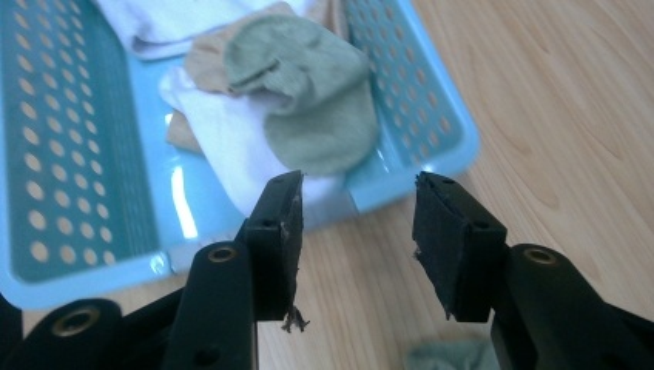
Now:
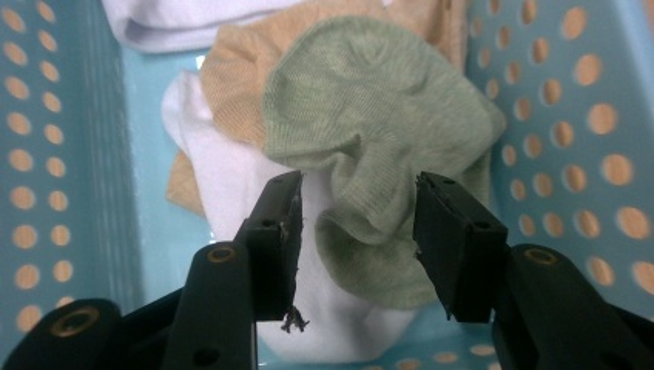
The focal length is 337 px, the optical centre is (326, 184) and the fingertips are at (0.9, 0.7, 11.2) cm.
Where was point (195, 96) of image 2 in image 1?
[181, 77]
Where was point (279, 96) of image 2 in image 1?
[234, 55]
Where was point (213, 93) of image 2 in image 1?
[193, 70]
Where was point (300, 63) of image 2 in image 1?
[244, 39]
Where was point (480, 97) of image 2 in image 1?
[352, 47]
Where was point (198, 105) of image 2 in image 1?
[183, 81]
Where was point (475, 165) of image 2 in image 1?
[357, 86]
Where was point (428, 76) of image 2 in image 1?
[319, 38]
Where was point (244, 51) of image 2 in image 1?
[211, 47]
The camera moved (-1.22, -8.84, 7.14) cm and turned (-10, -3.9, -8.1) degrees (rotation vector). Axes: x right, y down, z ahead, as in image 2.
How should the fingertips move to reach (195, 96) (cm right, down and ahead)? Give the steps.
Match in image 1: (181, 77)
Lens distortion: small
With the camera's turn undone = (181, 77) rotated by (10, 3.9, 8.1) degrees = (219, -8)
Shift in y = -8 - 96 = -104 px
Pixels from centre = -8 - 184 = -192 px
Depth = (focal length · move down - pixels from centre · move ahead) / shift = (337 · (-8.84) - (-192) · 7.14) / (-104) = (-2979.08 - (-1370.88)) / (-104) = -1608.2 / (-104) = 15.5 cm
Right of the camera = (x - centre x) · depth / focal length = (195 - 326) · 15.5 / 337 = -6.0 cm
Down from the camera = (y - centre y) · depth / focal length = (96 - 184) · 15.5 / 337 = -4.0 cm
Offset = (right, down, depth) - fingertips = (-6.0, -4.0, 15.5) - (0.9, 0.7, 11.2) = (-6.9, -4.7, 4.3) cm
Would closing now pinch that exact spot? no
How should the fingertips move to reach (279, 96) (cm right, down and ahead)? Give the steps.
Match in image 1: (234, 55)
Lens distortion: small
With the camera's turn undone = (234, 55) rotated by (10, 3.9, 8.1) degrees = (276, -27)
Shift in y = -27 - 96 = -123 px
Pixels from centre = -27 - 184 = -211 px
Depth = (focal length · move down - pixels from centre · move ahead) / shift = (337 · (-8.84) - (-211) · 7.14) / (-123) = (-2979.08 - (-1506.54)) / (-123) = -1472.54 / (-123) = 12.0 cm
Right of the camera = (x - centre x) · depth / focal length = (279 - 326) · 12.0 / 337 = -1.7 cm
Down from the camera = (y - centre y) · depth / focal length = (96 - 184) · 12.0 / 337 = -3.1 cm
Offset = (right, down, depth) - fingertips = (-1.7, -3.1, 12.0) - (0.9, 0.7, 11.2) = (-2.6, -3.8, 0.8) cm
Would closing now pinch that exact spot? no
